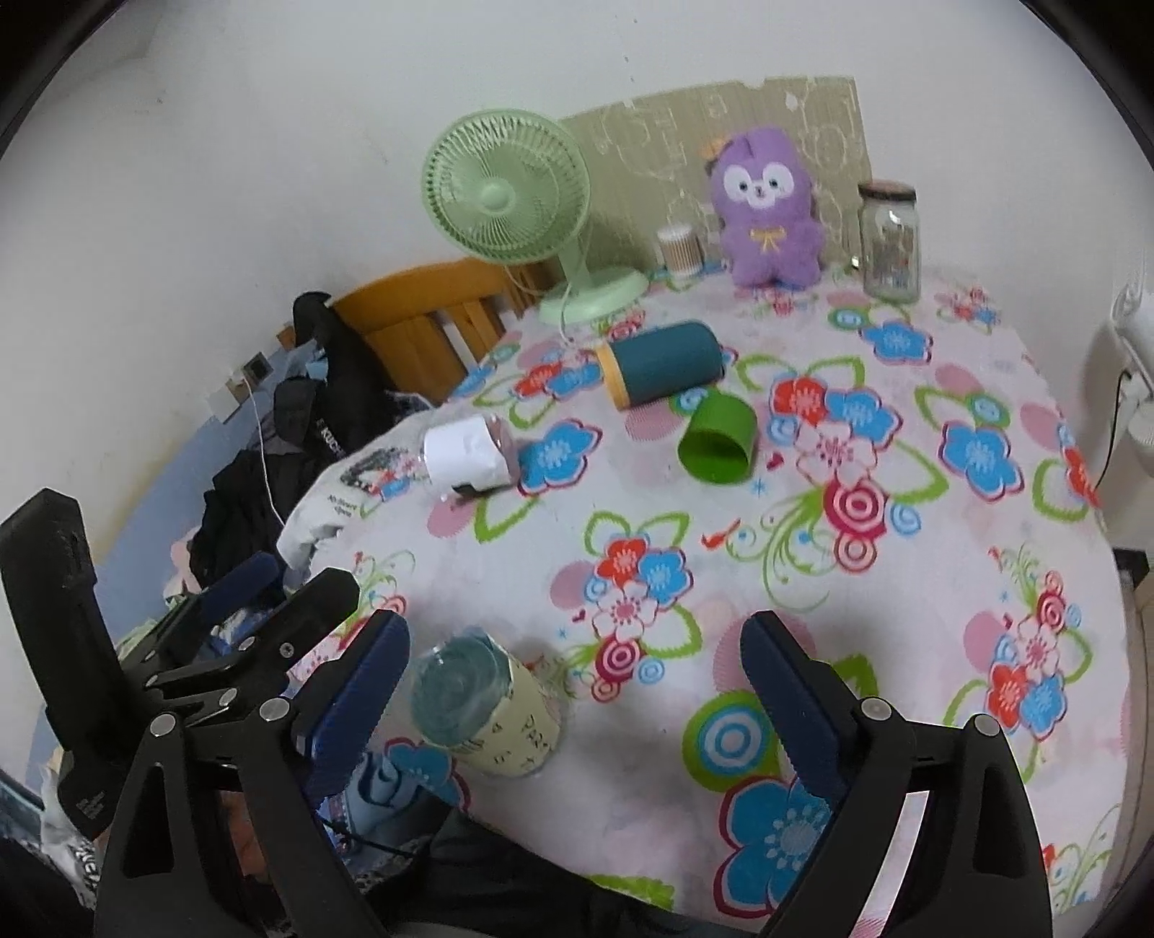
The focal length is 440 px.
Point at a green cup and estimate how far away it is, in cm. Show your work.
Pixel: (715, 451)
Endpoints: (686, 427), (754, 451)
Span in the image = √((754 − 686)² + (451 − 427)²) = 72 px
True span ≈ 4.9 cm
Distance = focal length × true span / span in the image = 440 × 4.9 / 72 = 29.9 cm
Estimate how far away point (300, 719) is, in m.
0.065
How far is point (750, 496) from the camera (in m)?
0.295
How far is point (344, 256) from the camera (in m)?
0.841
